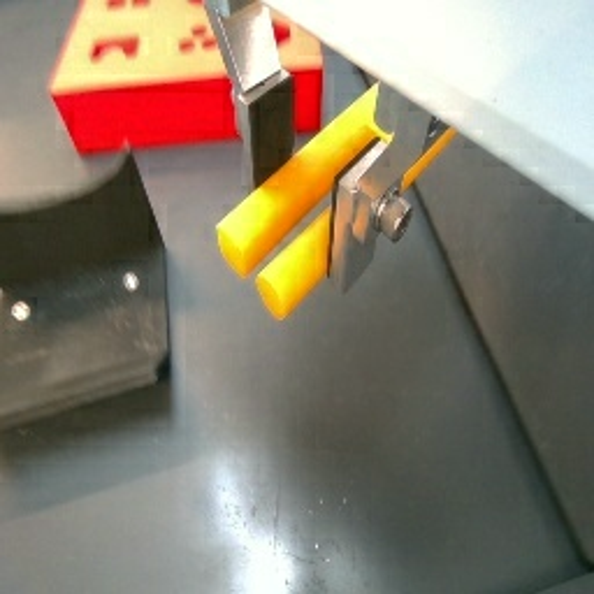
Question: Estimate the camera's range to the point at <277, 82>. [mm] A rough figure will do.
Answer: ~128 mm.

Question: Quick one: depth of the point at <393, 539>, in mm? A rough figure will do.
Answer: ~195 mm.

Question: Looking at this photo, what's the depth of the point at <170, 87>, in mm? A rough figure will do.
Answer: ~302 mm.

Question: Is the point at <98, 100> or the point at <500, 551> the nearer one?
Answer: The point at <500, 551>.

Question: How far does the camera sit from the point at <230, 448>, in mm? A rough figure will do.
Answer: ~219 mm.

Question: From where this photo was taken, how far away is the point at <270, 564>, in mm? A rough figure will do.
Answer: ~192 mm.

Question: Q: distance between the point at <98, 100> and the point at <170, 87>, in mm? A rough figure will do.
Answer: ~63 mm.

